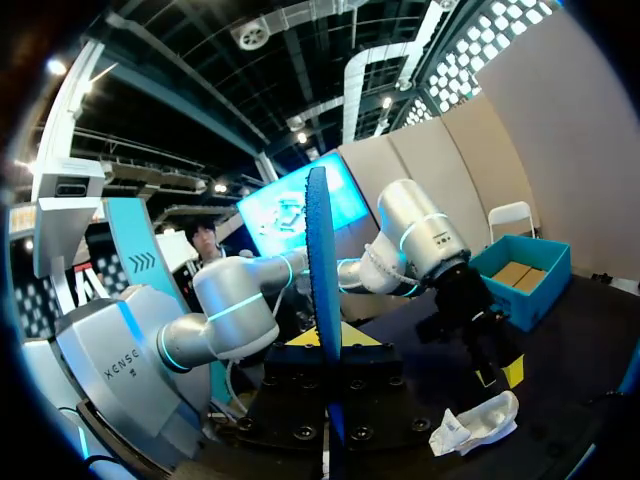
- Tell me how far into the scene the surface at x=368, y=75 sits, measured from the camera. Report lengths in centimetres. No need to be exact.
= 389
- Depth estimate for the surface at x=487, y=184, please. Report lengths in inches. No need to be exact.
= 75
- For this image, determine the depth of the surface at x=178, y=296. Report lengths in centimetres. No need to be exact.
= 194
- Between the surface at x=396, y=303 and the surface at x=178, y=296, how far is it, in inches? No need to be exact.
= 98
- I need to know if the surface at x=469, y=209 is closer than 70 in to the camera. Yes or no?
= no
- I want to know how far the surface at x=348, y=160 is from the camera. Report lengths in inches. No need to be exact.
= 74
